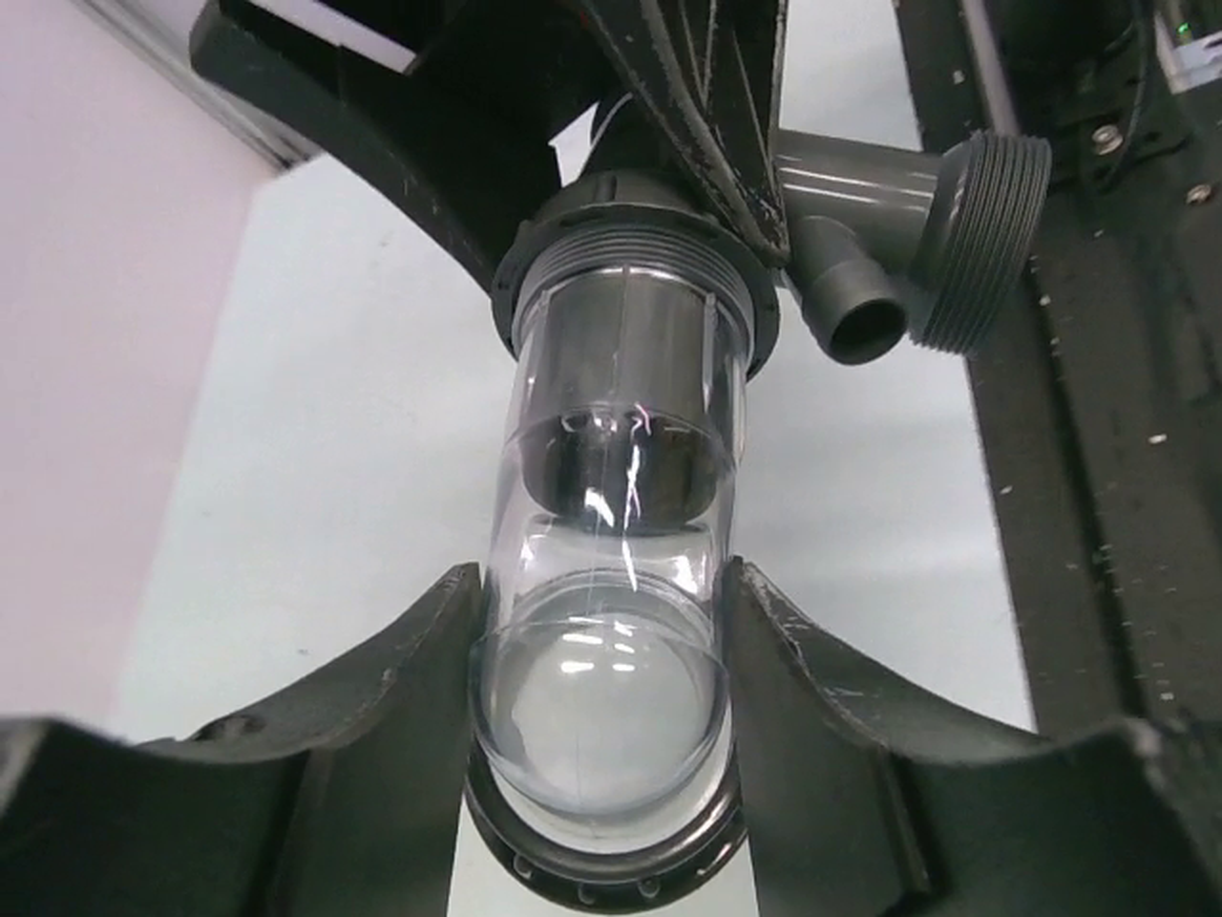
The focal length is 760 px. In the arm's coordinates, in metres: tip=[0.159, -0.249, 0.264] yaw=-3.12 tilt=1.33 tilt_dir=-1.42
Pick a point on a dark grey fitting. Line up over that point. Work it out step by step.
Dark grey fitting: pixel (923, 237)
Spot straight below the gripper: (605, 555)
Error right in the image: about 0.067 m
Error up in the image: about 0.079 m
Image right, in the arm's axes = (cos(yaw), sin(yaw)) = (cos(-3.12), sin(-3.12)) = (-1.000, -0.022)
Image up, in the arm's axes = (-sin(yaw), cos(yaw)) = (0.022, -1.000)
Move = error right * image right + error up * image up = 0.067 * (-1.000, -0.022) + 0.079 * (0.022, -1.000) = (-0.065, -0.080) m
New position = tip + move = (0.159, -0.249) + (-0.065, -0.080) = (0.094, -0.329) m
Length of the move = sqrt((-0.065)^2 + (-0.080)^2) = 0.103 m
Already lined up (within 0.02 m)? 0.103 >= 0.02, so no
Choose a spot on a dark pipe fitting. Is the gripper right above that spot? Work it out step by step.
Dark pipe fitting: pixel (854, 314)
Spot straight below the gripper: (605, 555)
Error right in the image: about 0.049 m
Error up in the image: about 0.060 m
Image right, in the arm's axes = (cos(yaw), sin(yaw)) = (cos(-3.12), sin(-3.12)) = (-1.000, -0.022)
Image up, in the arm's axes = (-sin(yaw), cos(yaw)) = (0.022, -1.000)
Move = error right * image right + error up * image up = 0.049 * (-1.000, -0.022) + 0.060 * (0.022, -1.000) = (-0.048, -0.061) m
New position = tip + move = (0.159, -0.249) + (-0.048, -0.061) = (0.111, -0.310) m
Length of the move = sqrt((-0.048)^2 + (-0.061)^2) = 0.078 m
Lined up (within 0.02 m)? 0.078 >= 0.02, so no
